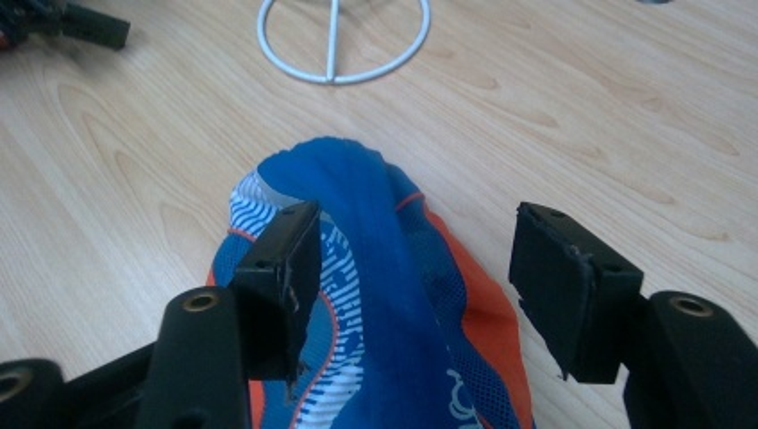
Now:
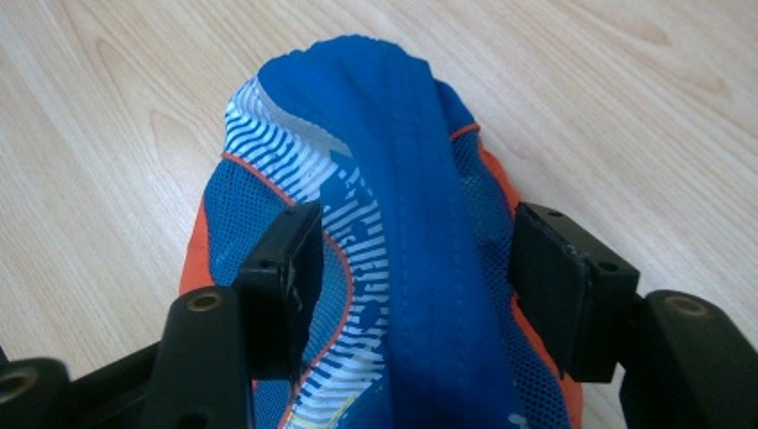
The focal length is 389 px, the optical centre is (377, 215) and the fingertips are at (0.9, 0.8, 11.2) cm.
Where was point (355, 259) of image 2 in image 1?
[338, 302]
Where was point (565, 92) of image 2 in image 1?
[489, 165]
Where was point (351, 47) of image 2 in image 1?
[323, 145]
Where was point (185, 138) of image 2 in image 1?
[189, 224]
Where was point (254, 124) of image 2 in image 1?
[253, 205]
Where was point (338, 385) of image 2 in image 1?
[331, 399]
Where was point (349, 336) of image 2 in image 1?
[337, 363]
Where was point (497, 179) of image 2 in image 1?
[441, 233]
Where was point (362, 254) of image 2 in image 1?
[342, 297]
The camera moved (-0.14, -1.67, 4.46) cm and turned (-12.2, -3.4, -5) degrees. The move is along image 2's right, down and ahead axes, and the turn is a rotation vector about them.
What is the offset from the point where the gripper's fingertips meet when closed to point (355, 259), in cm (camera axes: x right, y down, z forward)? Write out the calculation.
In image 1: (338, 302)
Lens distortion: small
With the camera's turn undone = (338, 302) rotated by (12.2, 3.4, 5) degrees = (358, 215)
Shift in y = 215 − 259 = -44 px
Pixels from centre = 215 − 215 = 0 px
Depth = (focal length × move down − pixels from centre × move ahead) / shift = (389 × (-1.67) − 0 × 4.46) / (-44) = (-649.63 − 0) / (-44) = -649.63 / (-44) = 14.8 cm
Right of the camera = (x − centre x) × depth / focal length = (355 − 377) × 14.8 / 389 = -0.8 cm
Down from the camera = (y − centre y) × depth / focal length = (259 − 215) × 14.8 / 389 = 1.7 cm
Offset = (right, down, depth) − fingertips = (-0.8, 1.7, 14.8) − (0.9, 0.8, 11.2) = (-1.7, 0.9, 3.6) cm
Between the fingers? no
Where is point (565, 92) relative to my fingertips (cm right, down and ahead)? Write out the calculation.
In image 1: (489, 165)
Lens distortion: small
With the camera's turn undone = (489, 165) rotated by (12.2, 3.4, 5) degrees = (529, 87)
Shift in x = 529 − 565 = -36 px
Pixels from centre = 529 − 377 = 152 px
Depth = (focal length × move right − pixels from centre × move ahead) / shift = (389 × (-0.14) − 152 × 4.46) / (-36) = (-54.46 − 677.92) / (-36) = -732.38 / (-36) = 20.3 cm
Right of the camera = (x − centre x) × depth / focal length = (565 − 377) × 20.3 / 389 = 9.8 cm
Down from the camera = (y − centre y) × depth / focal length = (92 − 215) × 20.3 / 389 = -6.4 cm
Offset = (right, down, depth) − fingertips = (9.8, -6.4, 20.3) − (0.9, 0.8, 11.2) = (8.9, -7.2, 9.1) cm
Between the fingers? no
